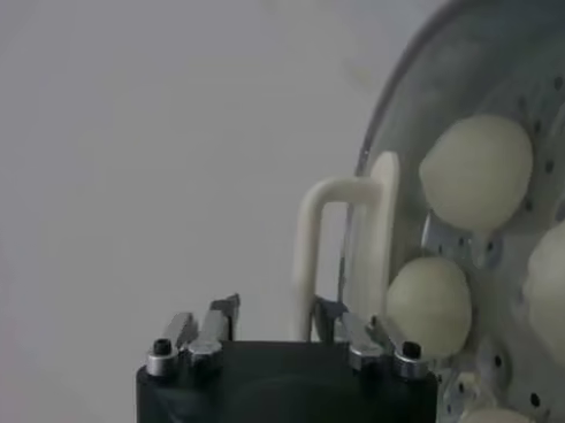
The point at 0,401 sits 47.1 centimeters from the camera.
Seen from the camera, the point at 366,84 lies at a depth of 63.4 centimeters.
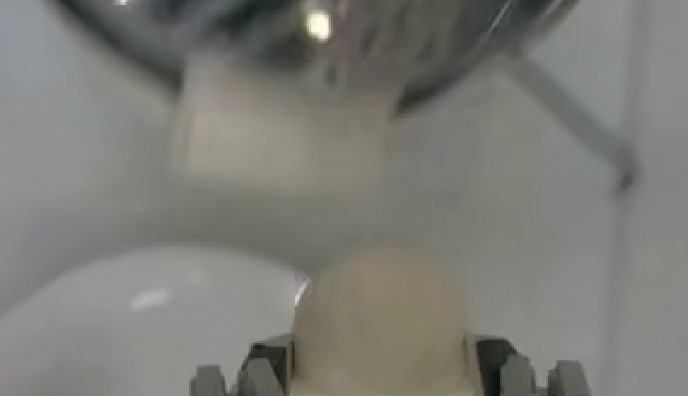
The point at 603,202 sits 49.7 centimeters from the camera.
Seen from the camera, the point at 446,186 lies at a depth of 45.6 centimeters.
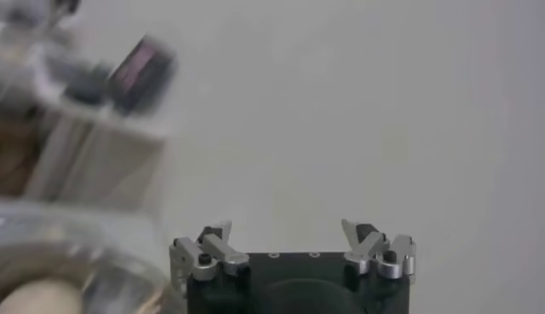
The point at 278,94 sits 68.6 centimeters from the camera.
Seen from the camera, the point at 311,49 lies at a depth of 65.1 centimeters.
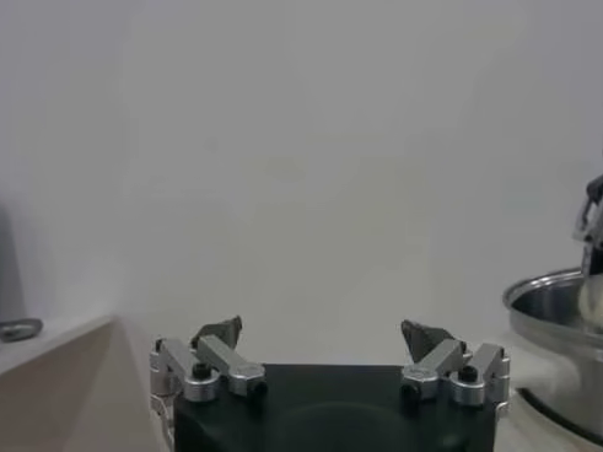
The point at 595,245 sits 34.3 centimeters from the camera.
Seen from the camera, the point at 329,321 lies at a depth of 69.3 centimeters.
